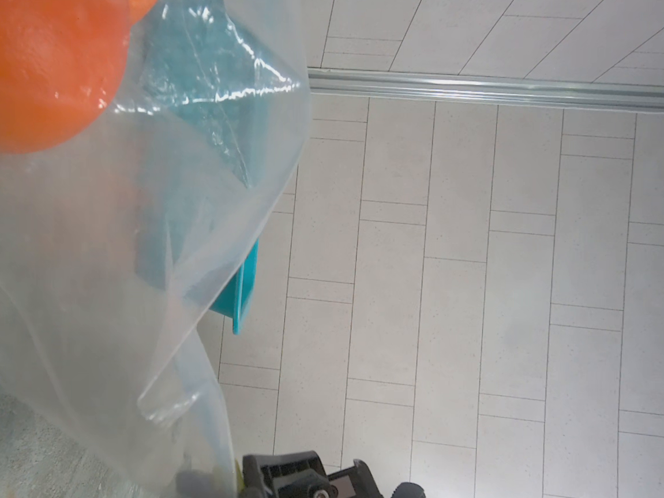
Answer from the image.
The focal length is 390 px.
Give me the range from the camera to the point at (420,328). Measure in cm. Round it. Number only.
80
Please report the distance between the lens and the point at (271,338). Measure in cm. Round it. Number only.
75
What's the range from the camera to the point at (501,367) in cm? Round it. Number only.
82
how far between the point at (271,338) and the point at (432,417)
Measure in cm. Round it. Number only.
34
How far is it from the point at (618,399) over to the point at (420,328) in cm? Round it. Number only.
38
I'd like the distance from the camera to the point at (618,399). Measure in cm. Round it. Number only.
85
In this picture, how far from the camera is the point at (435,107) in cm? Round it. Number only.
87
